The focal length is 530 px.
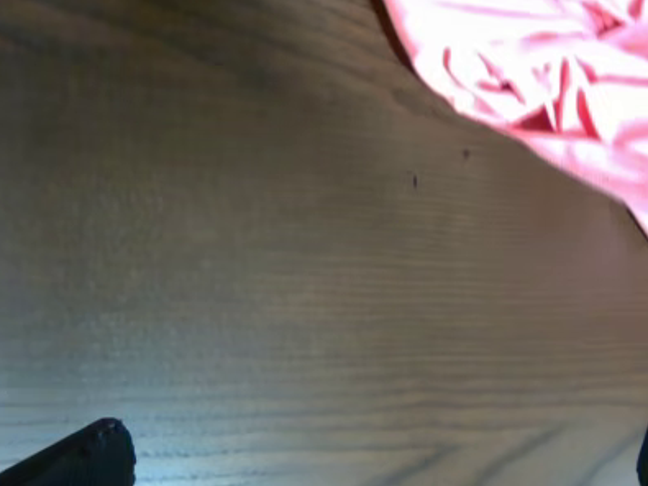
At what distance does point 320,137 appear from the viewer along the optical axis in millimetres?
264

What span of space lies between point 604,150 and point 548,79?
57 mm

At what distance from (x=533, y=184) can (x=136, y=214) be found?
8.78 inches

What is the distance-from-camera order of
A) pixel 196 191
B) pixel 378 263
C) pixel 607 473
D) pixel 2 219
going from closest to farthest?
pixel 2 219
pixel 196 191
pixel 378 263
pixel 607 473

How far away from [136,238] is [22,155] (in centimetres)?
5.2

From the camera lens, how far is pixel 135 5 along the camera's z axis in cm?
23.5

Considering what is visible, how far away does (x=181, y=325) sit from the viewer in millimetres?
237

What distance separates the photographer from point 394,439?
0.273 m

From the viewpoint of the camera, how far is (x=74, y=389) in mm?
220

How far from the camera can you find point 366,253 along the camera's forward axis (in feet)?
0.888

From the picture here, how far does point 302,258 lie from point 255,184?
4.1 cm

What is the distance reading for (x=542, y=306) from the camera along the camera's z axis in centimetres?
31.4

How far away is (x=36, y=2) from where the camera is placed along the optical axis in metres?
0.222

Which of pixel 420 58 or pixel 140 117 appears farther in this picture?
pixel 420 58

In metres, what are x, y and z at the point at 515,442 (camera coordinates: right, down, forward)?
(0.114, 0.118, 0.302)

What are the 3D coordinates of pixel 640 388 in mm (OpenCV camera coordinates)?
(219, 101, 345)

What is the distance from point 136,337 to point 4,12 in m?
0.136

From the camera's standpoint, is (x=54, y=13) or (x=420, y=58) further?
(x=420, y=58)

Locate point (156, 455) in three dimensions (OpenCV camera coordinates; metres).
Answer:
(-0.070, 0.090, 0.230)

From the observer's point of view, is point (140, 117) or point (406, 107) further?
point (406, 107)

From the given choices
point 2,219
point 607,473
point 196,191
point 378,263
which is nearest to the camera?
point 2,219

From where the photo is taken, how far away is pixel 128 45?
23.3 cm

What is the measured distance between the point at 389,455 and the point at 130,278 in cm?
15.4
